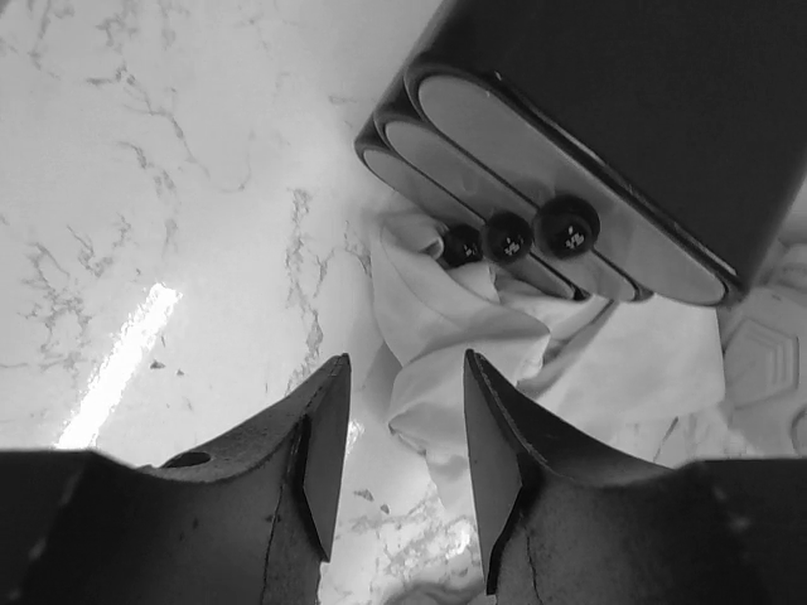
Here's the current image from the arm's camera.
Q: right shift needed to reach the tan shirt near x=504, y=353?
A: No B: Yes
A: B: Yes
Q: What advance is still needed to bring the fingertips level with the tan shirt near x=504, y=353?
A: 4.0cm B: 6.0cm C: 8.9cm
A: C: 8.9cm
